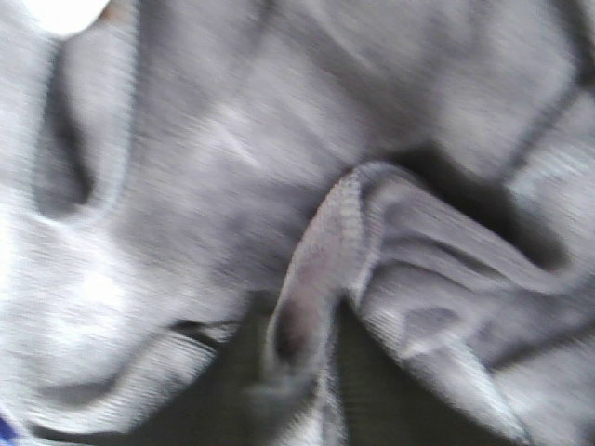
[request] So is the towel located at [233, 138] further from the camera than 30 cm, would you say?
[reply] no
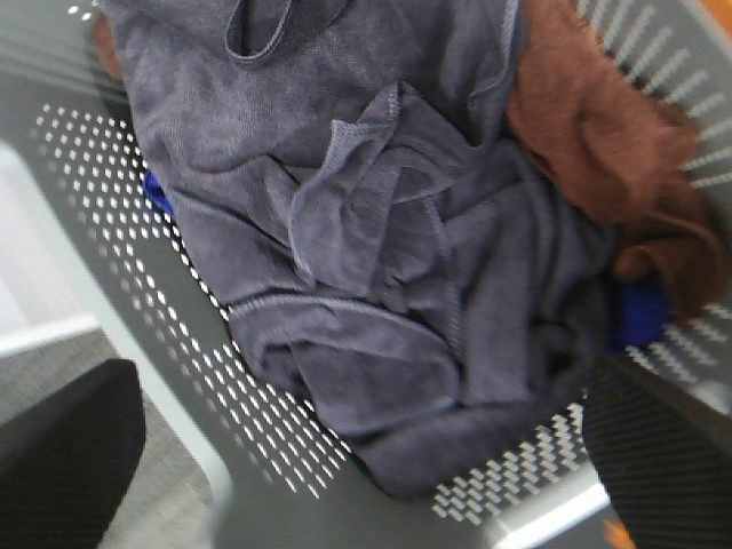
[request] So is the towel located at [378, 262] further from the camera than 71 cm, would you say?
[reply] no
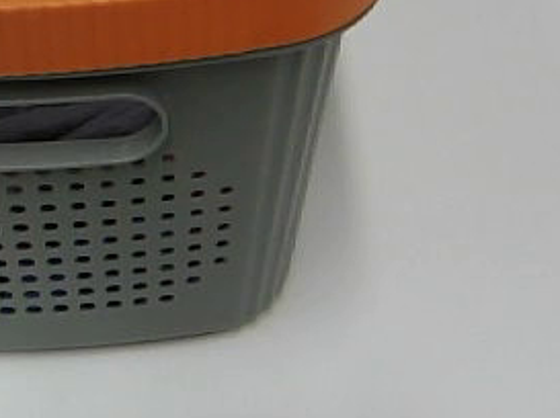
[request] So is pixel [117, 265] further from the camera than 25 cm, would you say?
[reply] yes
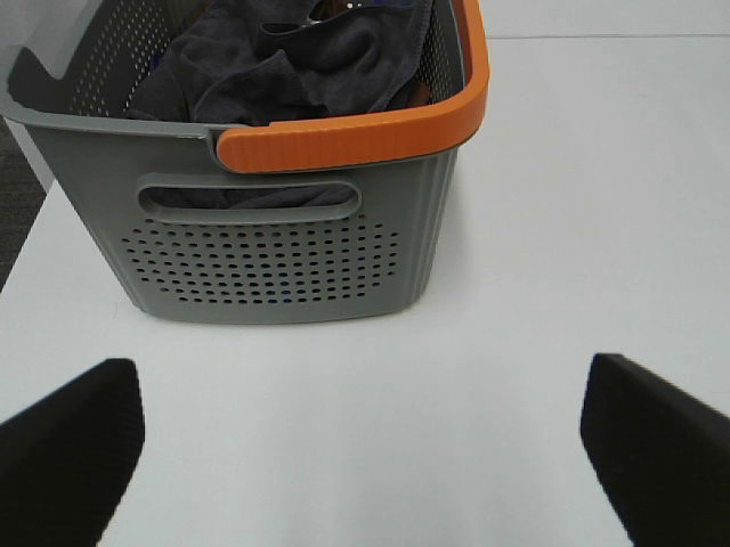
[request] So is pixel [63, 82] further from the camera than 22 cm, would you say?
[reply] yes
